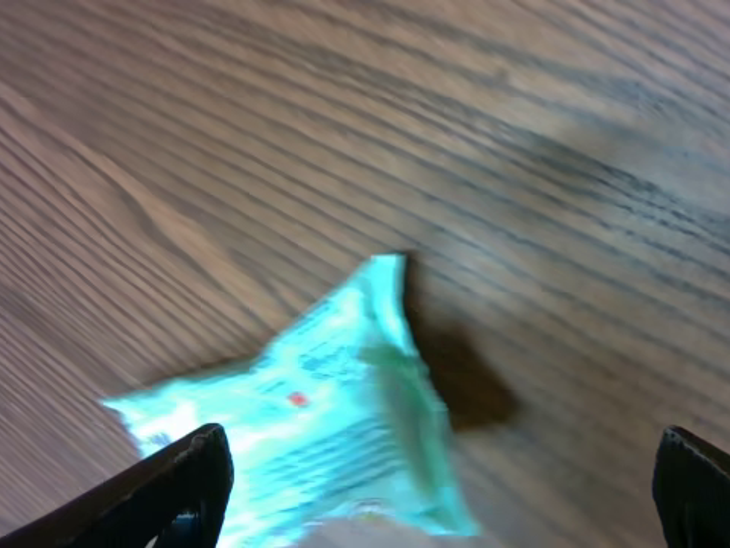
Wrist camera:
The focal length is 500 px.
**Question:** Forward gap along the tool axis between gripper tips and the teal packet?
a. 5 cm
b. 3 cm
**Answer:** a. 5 cm

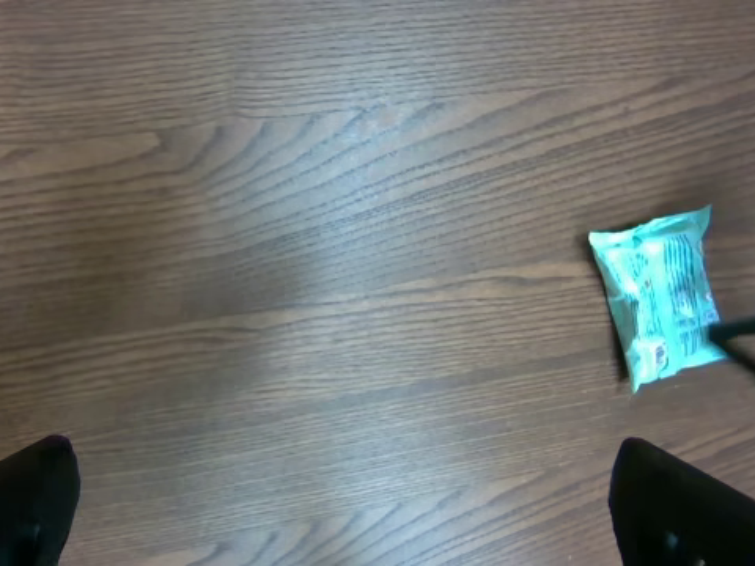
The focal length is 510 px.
**Question:** Forward gap along the tool axis between gripper tips and the teal packet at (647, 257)?
a. 98 cm
b. 27 cm
c. 52 cm
d. 14 cm
**Answer:** b. 27 cm

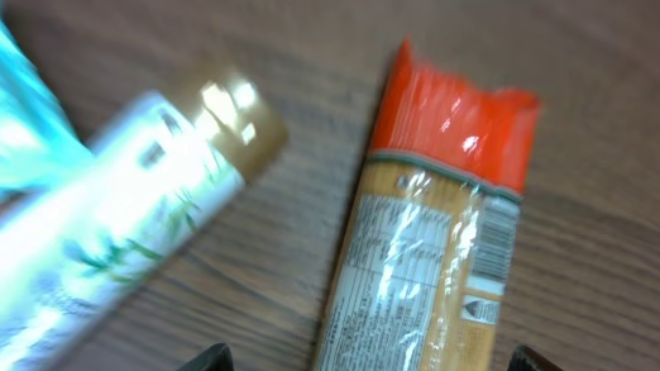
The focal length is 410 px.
**Question:** Forward gap along the tool axis between gripper tips and the teal packet?
a. 7 cm
b. 15 cm
c. 10 cm
**Answer:** a. 7 cm

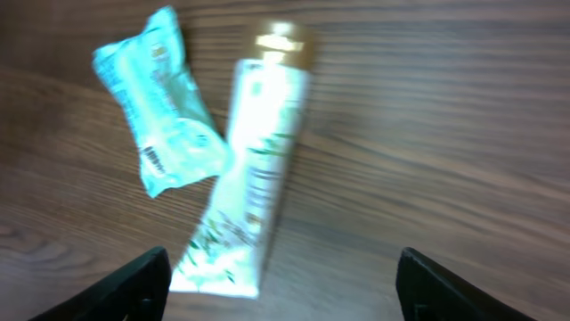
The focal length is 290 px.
**Question:** Forward gap along the tool axis between gripper tips and the teal packet at (139, 66)?
a. 15 cm
b. 2 cm
c. 8 cm
d. 4 cm
**Answer:** a. 15 cm

